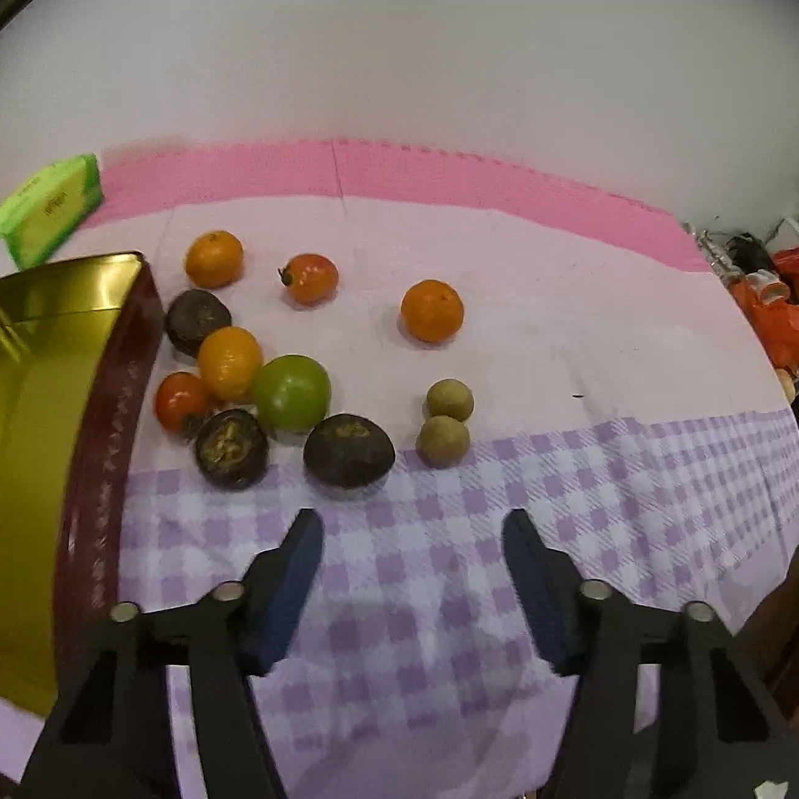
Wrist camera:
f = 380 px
Using column numbers that increase to the right, is the column of the dark brown wrinkled fruit located at (347, 451) the smaller number compared with the reddish tomato located at (182, 401)?
no

If the reddish tomato located at (182, 401) is nudged a bit to the left in the camera view, does the horizontal gap between it and the dark brown wrinkled fruit located at (347, 451) shrink?
no

